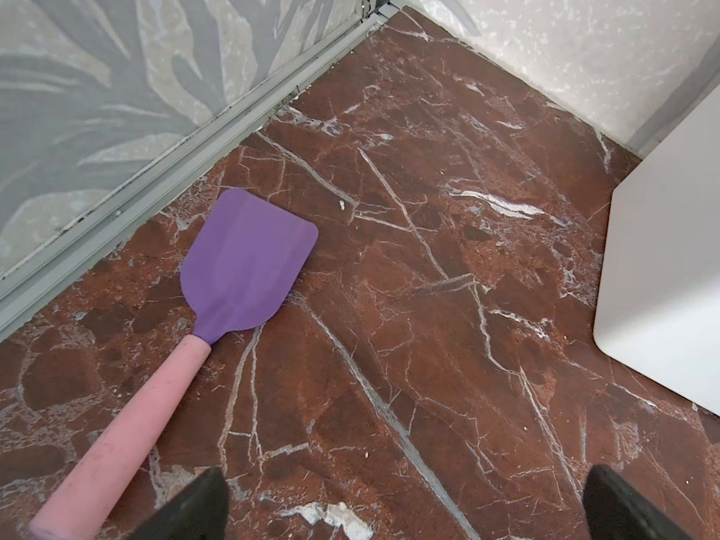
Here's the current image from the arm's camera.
Should someone behind the camera, looking the same way, grab the pink handle with their left or right hand if they want to reach across their body? Answer: right
If the pink handle slid straight toward the gripper, which way would it move across this image, left or right? Answer: right
